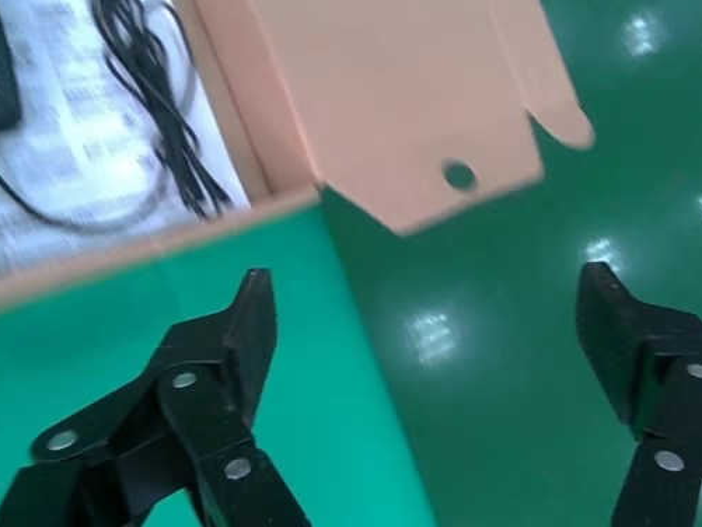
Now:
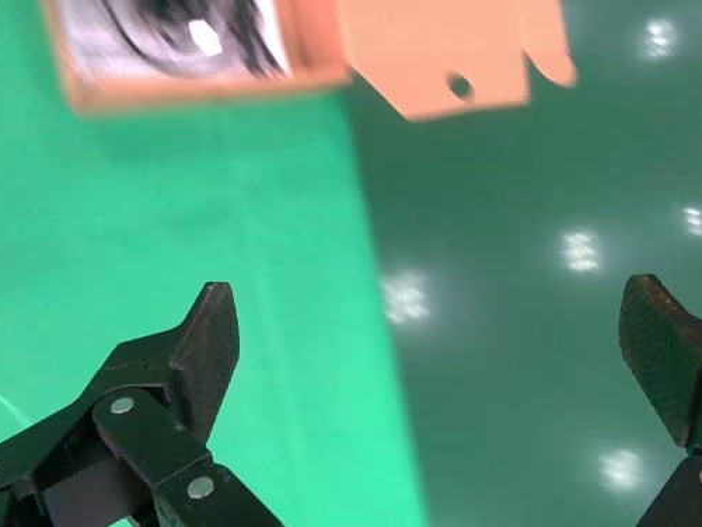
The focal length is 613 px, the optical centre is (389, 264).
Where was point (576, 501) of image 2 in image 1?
out of view
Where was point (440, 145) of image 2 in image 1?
[446, 242]
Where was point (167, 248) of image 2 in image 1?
hidden
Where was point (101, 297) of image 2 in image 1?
out of view
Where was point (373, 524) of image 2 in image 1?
out of view
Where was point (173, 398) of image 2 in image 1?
on the gripper
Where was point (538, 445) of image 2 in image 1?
out of view
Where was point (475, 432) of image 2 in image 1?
out of view
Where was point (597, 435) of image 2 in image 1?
out of view
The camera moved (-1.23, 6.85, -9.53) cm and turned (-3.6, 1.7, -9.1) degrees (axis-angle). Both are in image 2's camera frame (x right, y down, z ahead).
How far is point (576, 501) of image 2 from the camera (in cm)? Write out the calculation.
In image 1: out of view, so can't triangulate
Depth by eye ≈ 62.6 cm
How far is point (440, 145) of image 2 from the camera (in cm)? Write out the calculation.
In image 1: (446, 242)
Lens distortion: small
With the camera's turn undone = (446, 242) rotated by (3.6, -1.7, 9.1) degrees = (434, 211)
Disparity in y = 211 - 145 = 66 px
Pixels from centre = 211 - 264 = -53 px
Depth = (focal length * move down - pixels from centre * move ahead) / disparity = (613 * 6.85 - (-53) * (-9.53)) / 66 = (4199.05 - 505.09) / 66 = 3693.96 / 66 = 56.0 cm
